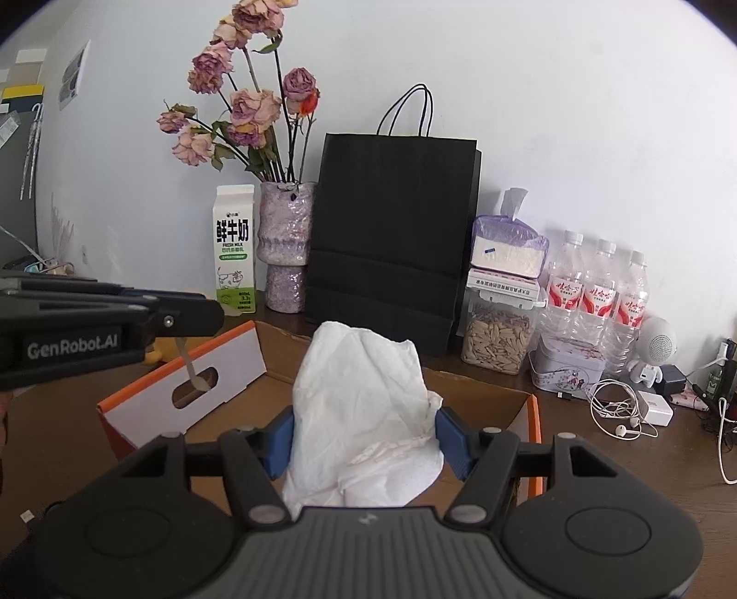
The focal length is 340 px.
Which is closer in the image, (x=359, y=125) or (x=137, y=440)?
(x=137, y=440)

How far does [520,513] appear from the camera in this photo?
0.176 ft

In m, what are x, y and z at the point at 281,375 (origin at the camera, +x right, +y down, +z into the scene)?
(-0.107, 0.052, 0.408)

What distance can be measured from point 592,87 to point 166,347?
769 mm

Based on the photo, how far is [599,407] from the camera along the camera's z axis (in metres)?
0.40

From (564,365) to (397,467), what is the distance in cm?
40.0

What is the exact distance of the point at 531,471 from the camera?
86 mm

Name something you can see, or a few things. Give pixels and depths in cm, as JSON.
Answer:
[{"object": "white plastic bag", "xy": [364, 405], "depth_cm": 14.0}, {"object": "cardboard box", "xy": [184, 391], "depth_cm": 30.9}]

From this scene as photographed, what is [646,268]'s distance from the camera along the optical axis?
0.43 meters

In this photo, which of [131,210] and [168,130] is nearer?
[168,130]

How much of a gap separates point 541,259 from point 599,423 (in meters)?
0.23

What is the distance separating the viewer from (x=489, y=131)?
0.47 meters

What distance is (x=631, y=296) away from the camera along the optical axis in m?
0.42

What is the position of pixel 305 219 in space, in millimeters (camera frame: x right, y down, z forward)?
(-107, -190, 548)

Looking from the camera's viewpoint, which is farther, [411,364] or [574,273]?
[574,273]

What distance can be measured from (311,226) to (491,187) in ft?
1.01

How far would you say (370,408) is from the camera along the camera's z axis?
13.9cm

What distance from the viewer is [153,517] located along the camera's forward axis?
0.154 feet
